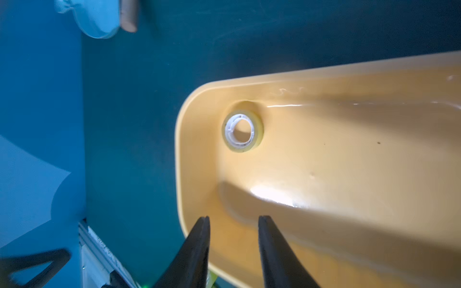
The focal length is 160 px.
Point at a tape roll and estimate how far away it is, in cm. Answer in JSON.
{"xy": [240, 115], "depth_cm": 16.3}
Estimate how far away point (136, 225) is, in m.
0.335
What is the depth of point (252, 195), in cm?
19.0
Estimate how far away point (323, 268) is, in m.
0.139
